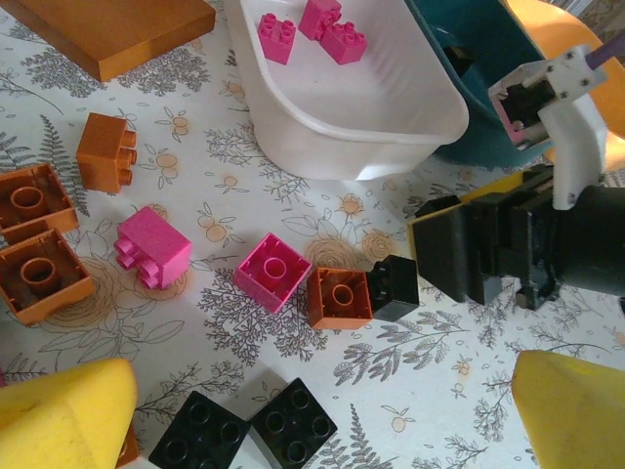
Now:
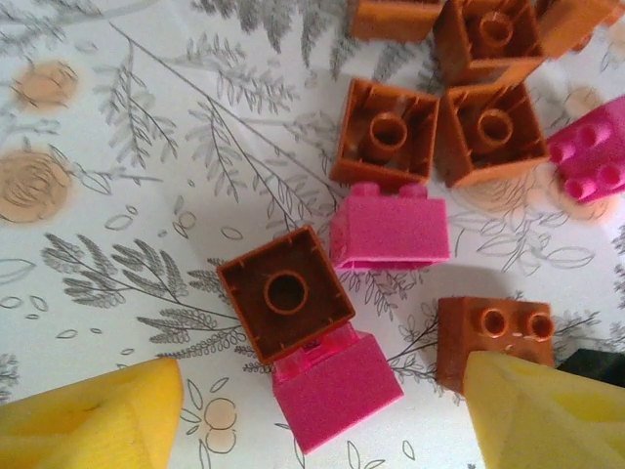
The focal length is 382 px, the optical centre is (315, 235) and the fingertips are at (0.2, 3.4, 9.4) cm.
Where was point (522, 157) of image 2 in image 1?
[71, 282]
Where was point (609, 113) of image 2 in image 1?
[122, 232]
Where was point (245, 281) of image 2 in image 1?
out of view
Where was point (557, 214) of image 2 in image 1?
[146, 303]
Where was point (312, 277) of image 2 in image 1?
out of view
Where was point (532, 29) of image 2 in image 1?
[59, 189]
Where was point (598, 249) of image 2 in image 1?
[186, 315]
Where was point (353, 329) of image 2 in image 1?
out of view
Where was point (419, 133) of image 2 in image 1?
out of view
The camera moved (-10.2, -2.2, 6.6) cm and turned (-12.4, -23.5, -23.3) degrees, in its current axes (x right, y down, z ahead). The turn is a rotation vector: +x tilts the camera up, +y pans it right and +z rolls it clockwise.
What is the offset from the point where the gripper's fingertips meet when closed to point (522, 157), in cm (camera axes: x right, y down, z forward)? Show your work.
In image 1: (71, 282)
Lens distortion: small
Without the rotation = (71, 282) rotated by (12.4, 23.5, 23.3) degrees = (265, 141)
Shift in x = 265 - 522 = -257 px
Pixels from centre = 265 - 315 = -50 px
Depth = (focal length × move right - pixels from centre × move ahead) / shift = (382 × (-10.2) - (-50) × 6.6) / (-257) = (-3896.4 - (-330)) / (-257) = -3566.4 / (-257) = 13.9 cm
Right of the camera = (x - centre x) × depth / focal length = (522 - 315) × 13.9 / 382 = 7.5 cm
Down from the camera = (y - centre y) × depth / focal length = (157 - 235) × 13.9 / 382 = -2.8 cm
Offset = (right, down, depth) - fingertips = (7.5, -2.8, 13.9) - (0.2, 3.4, 9.4) = (7.3, -6.2, 4.5) cm
Between the fingers? no
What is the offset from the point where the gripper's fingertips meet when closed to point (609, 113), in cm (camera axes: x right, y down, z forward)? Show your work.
In image 1: (122, 232)
Lens distortion: small
Without the rotation = (122, 232) rotated by (12.4, 23.5, 23.3) degrees = (317, 112)
Shift in x = 317 - 609 = -292 px
Pixels from centre = 317 - 315 = 2 px
Depth = (focal length × move right - pixels from centre × move ahead) / shift = (382 × (-10.2) - 2 × 6.6) / (-292) = (-3896.4 - 13.2) / (-292) = -3909.6 / (-292) = 13.4 cm
Right of the camera ≈ 10.5 cm
Down from the camera ≈ -4.3 cm
Offset = (right, down, depth) - fingertips = (10.5, -4.3, 13.4) - (0.2, 3.4, 9.4) = (10.3, -7.7, 4.0) cm
Between the fingers? no
